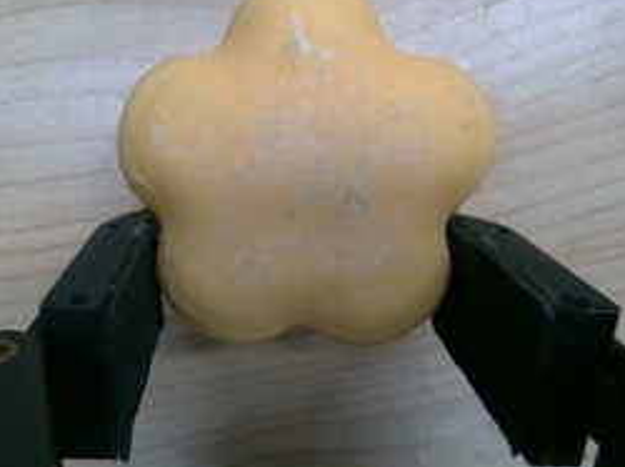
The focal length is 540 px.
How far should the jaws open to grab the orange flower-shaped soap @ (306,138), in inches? 2.1 inches
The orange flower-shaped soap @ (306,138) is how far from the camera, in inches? 3.0 inches
